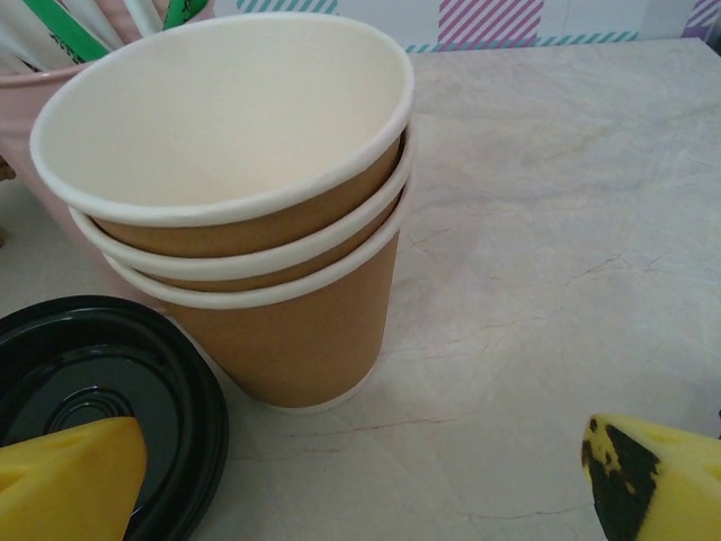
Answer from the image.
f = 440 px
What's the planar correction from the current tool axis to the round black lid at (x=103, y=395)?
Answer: 3.5 inches left; 1.2 inches down
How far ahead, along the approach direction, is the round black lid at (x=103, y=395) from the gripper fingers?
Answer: 1.9 inches
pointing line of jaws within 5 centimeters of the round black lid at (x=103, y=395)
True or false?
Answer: false
